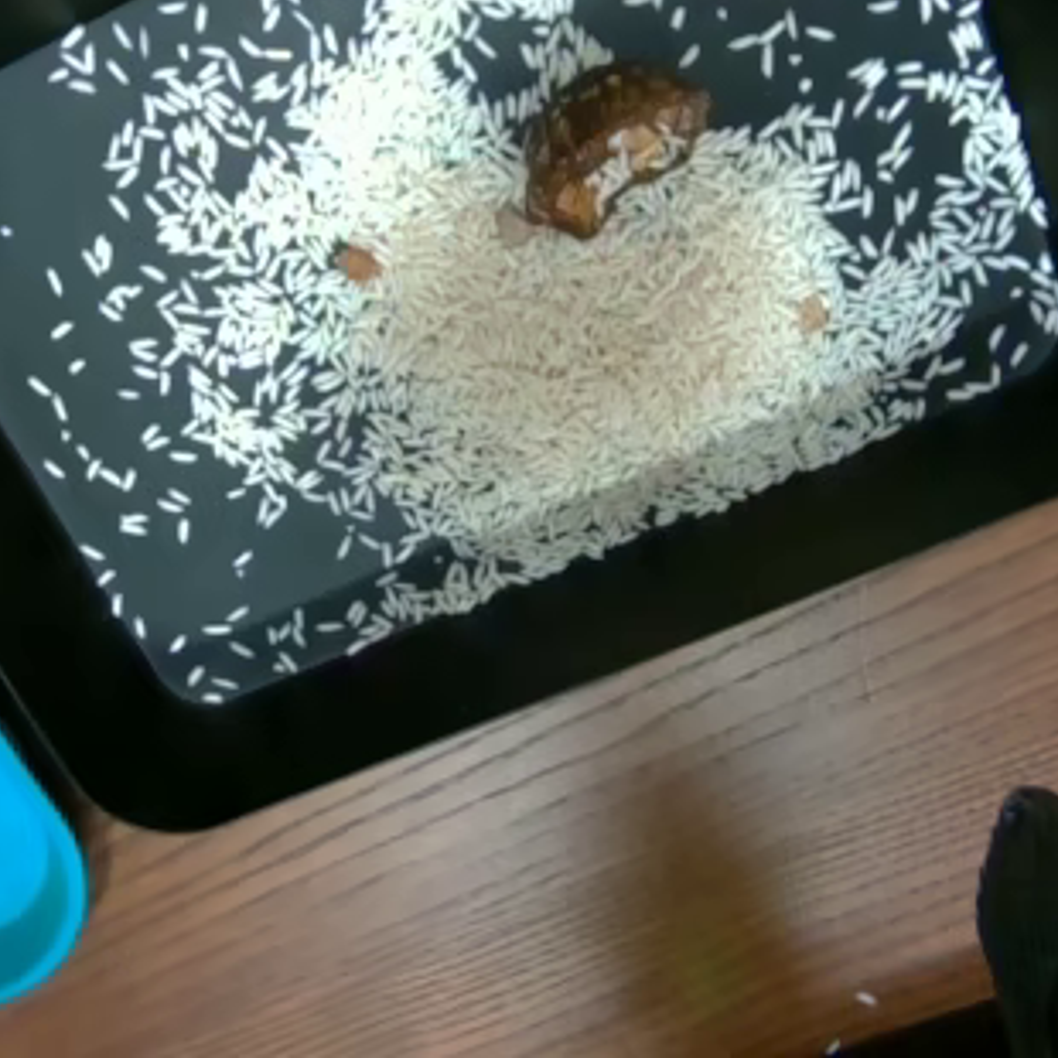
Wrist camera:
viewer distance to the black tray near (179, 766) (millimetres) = 286
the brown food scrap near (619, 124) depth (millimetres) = 225
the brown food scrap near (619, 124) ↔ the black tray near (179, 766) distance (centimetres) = 19.2
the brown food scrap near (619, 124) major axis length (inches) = 1.6
